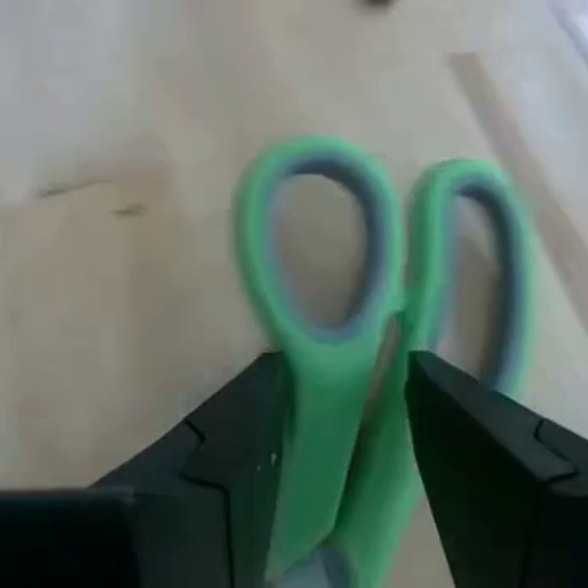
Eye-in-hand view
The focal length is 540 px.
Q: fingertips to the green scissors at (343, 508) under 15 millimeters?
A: No
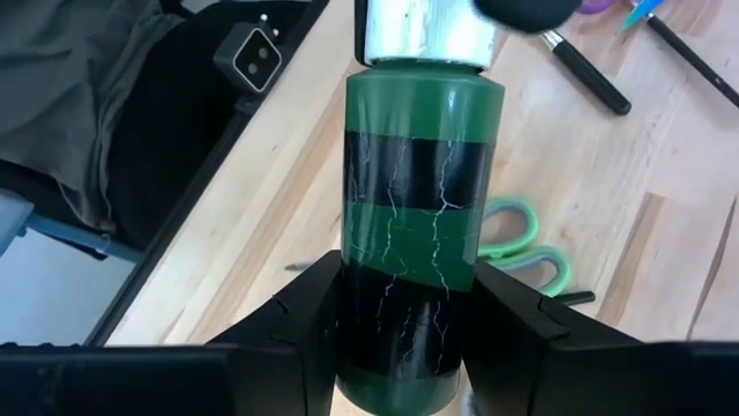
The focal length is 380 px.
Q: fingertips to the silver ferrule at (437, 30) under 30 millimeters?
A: No
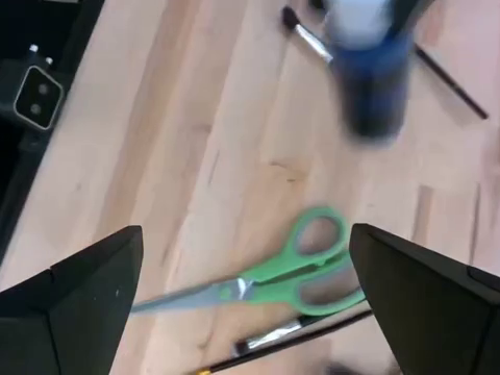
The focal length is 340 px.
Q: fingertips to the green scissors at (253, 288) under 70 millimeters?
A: No
